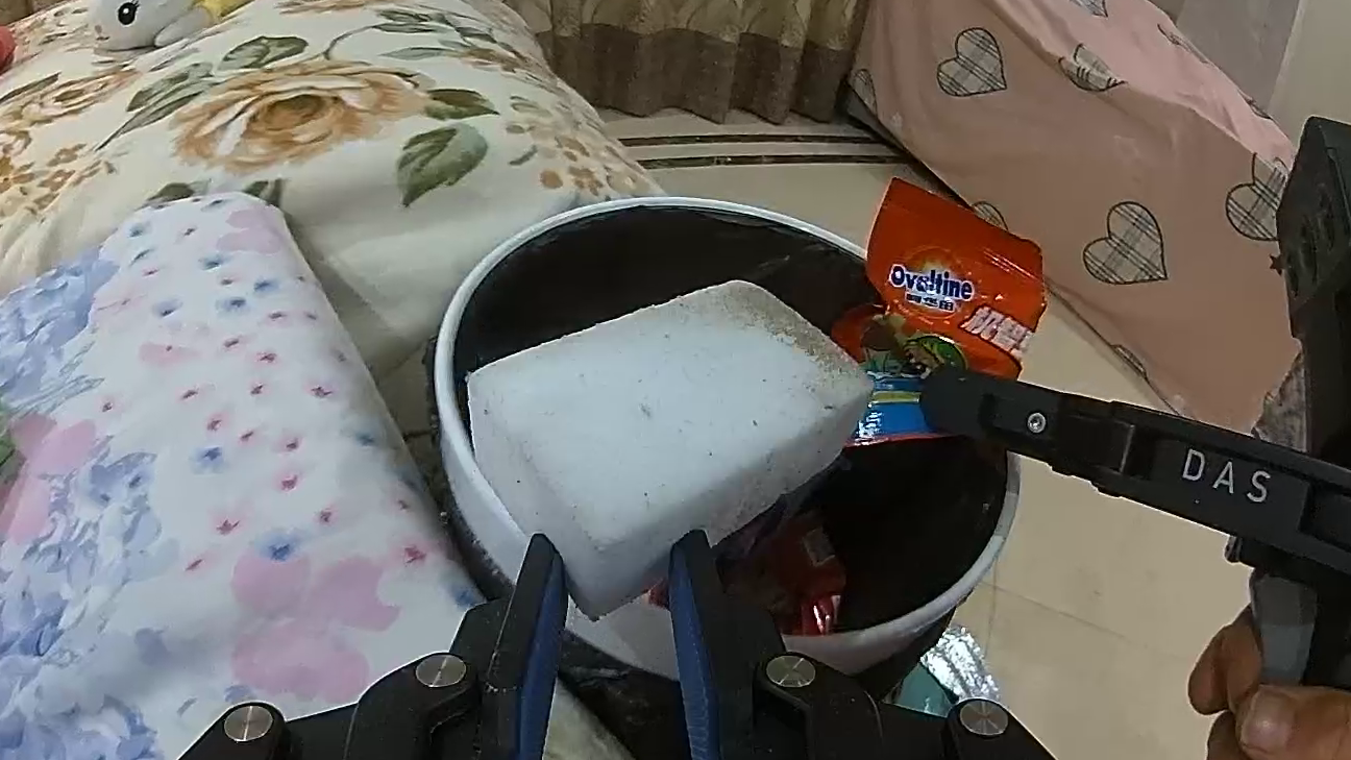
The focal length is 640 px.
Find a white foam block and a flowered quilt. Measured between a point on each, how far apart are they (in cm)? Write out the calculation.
White foam block: at (639, 430), depth: about 11.6 cm
Flowered quilt: at (211, 523), depth: about 17.9 cm
Difference across the image: about 14.2 cm
Depth difference = 17.9 - 11.6 = 6.3 cm
Distance = sqrt(difference across the image^2 + depth difference^2) = sqrt(14.2^2 + 6.3^2) = 15.5 cm
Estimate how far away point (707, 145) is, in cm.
154.3
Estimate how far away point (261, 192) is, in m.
0.344
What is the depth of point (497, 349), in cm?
22.8
